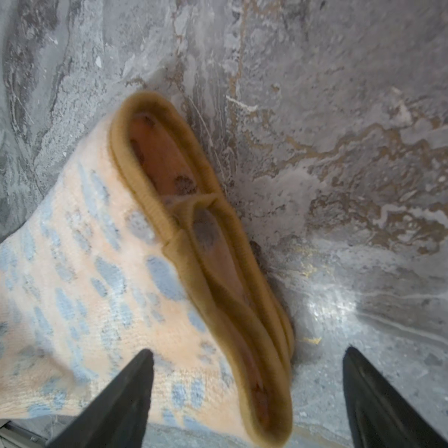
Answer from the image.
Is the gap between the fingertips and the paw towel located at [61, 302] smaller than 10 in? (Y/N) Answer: Y.
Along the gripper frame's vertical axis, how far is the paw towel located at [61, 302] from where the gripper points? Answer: Down 1.6 in.
